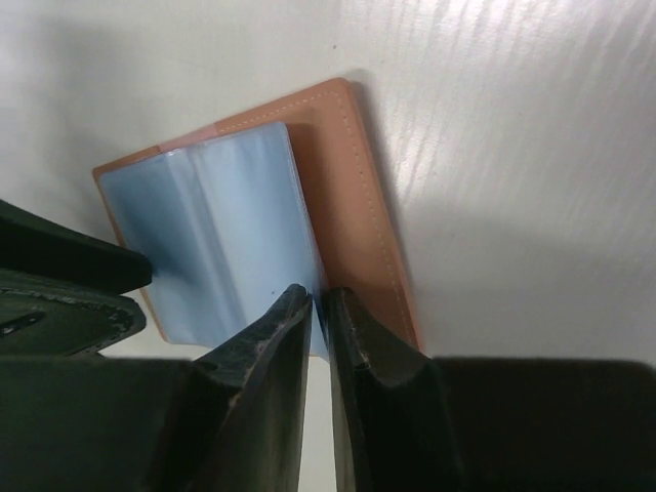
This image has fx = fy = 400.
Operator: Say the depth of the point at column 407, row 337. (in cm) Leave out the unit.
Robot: 15
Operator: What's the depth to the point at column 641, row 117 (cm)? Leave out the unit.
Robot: 9
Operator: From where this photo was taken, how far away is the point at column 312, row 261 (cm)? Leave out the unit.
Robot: 15
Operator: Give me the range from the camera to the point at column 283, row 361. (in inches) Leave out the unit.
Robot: 3
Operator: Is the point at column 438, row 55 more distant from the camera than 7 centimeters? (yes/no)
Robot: Yes.
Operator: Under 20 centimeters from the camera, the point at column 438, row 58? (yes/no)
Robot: Yes.
